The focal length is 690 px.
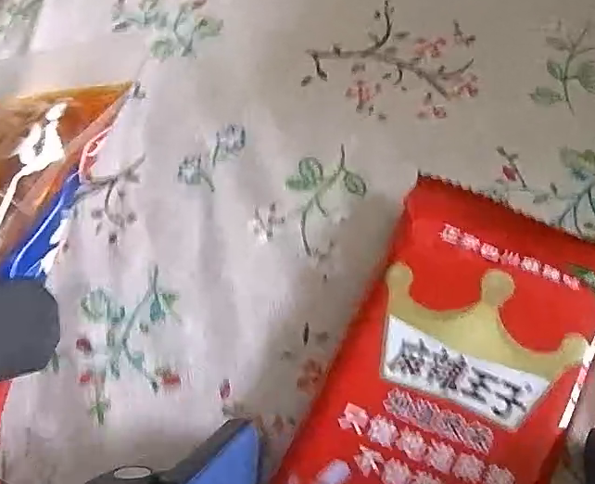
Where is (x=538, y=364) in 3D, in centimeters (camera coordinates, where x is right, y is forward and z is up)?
(5.4, 14.7, -2.8)

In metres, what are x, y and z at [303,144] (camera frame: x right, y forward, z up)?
(0.001, 0.202, 0.029)

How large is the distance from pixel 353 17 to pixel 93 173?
10.0cm

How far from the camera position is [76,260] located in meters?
0.195

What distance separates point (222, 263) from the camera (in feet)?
0.613

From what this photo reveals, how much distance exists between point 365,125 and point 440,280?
0.202ft

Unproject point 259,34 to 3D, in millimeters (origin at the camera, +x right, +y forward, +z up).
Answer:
(-14, 228, 70)

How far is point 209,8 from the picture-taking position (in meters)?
0.239

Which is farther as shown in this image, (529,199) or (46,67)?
(46,67)

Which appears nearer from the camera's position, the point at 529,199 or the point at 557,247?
the point at 557,247

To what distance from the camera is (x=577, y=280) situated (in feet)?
0.508

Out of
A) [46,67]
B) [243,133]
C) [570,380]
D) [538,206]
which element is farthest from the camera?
[46,67]

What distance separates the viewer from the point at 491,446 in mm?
140

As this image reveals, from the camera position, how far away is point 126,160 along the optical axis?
0.209 m

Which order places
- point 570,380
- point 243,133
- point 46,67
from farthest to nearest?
point 46,67 → point 243,133 → point 570,380

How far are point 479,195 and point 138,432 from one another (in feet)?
0.349

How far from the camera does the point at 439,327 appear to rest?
15.5 cm

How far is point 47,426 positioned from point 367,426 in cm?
8.7

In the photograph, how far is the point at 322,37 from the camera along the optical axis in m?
0.223

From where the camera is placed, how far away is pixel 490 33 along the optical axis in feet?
0.703

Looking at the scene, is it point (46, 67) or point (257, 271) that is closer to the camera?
point (257, 271)

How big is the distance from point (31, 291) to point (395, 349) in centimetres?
8.2
